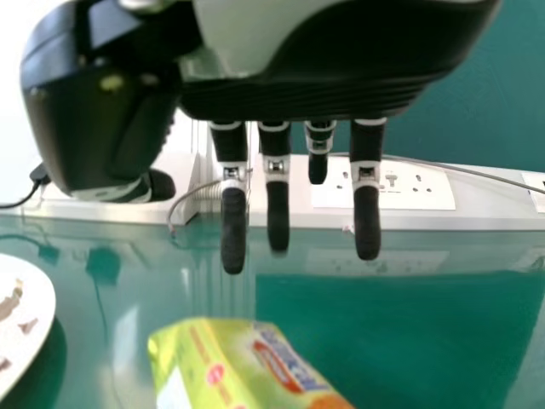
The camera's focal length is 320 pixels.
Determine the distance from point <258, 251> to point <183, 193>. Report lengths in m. About 0.172 meters
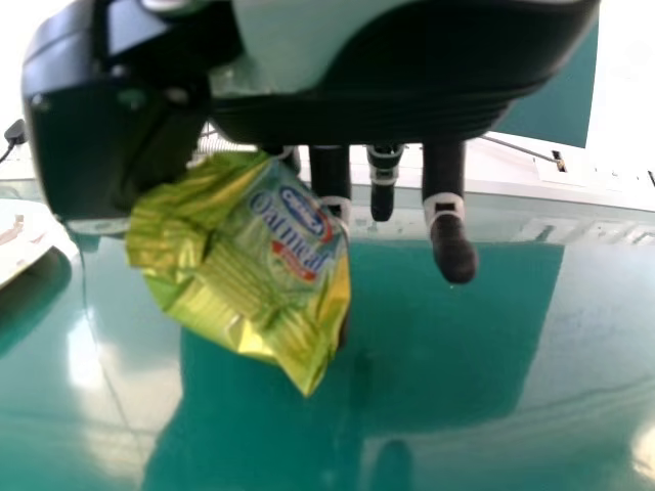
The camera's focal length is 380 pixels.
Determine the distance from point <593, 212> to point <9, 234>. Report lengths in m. About 0.704 meters
